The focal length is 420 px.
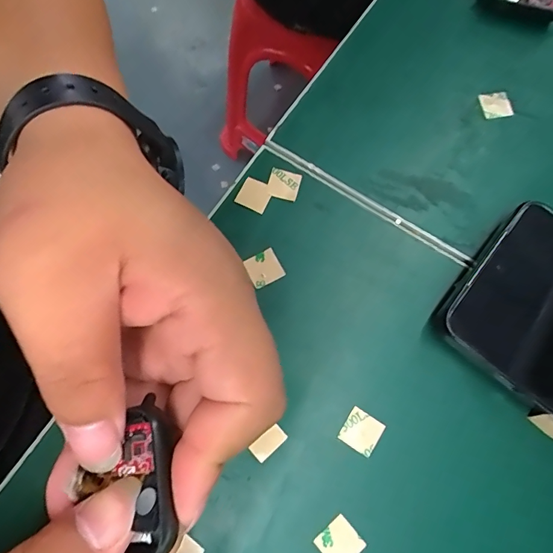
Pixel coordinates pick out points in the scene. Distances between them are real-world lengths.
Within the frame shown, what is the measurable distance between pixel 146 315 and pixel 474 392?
14.2cm

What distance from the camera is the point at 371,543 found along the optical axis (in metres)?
0.168

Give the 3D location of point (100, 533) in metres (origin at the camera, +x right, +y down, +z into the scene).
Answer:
(-0.051, 0.074, 0.121)

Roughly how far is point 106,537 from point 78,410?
1.47 inches

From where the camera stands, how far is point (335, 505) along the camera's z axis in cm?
17.1

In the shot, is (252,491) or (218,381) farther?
(252,491)

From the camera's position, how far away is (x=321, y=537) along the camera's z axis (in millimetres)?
168

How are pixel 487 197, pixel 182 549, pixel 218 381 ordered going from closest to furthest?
1. pixel 218 381
2. pixel 182 549
3. pixel 487 197

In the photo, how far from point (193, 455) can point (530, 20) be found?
0.291 m

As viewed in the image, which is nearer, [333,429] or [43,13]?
[333,429]

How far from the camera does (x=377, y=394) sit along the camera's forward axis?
0.184 meters

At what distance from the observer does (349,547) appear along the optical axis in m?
0.167

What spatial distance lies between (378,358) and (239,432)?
0.284 feet

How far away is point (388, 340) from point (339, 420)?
1.62 inches

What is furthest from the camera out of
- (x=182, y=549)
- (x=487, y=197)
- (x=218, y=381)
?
(x=487, y=197)

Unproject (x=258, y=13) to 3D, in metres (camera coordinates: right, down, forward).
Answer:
(-0.027, -0.396, 0.636)

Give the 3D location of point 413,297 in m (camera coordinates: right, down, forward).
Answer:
(0.063, 0.010, 0.194)

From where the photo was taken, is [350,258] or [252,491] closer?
[252,491]

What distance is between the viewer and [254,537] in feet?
0.549

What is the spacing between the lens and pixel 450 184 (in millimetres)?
212

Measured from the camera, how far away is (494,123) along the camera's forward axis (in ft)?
0.732

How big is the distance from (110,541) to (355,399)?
0.347 ft

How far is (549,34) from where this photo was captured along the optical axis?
0.785 feet
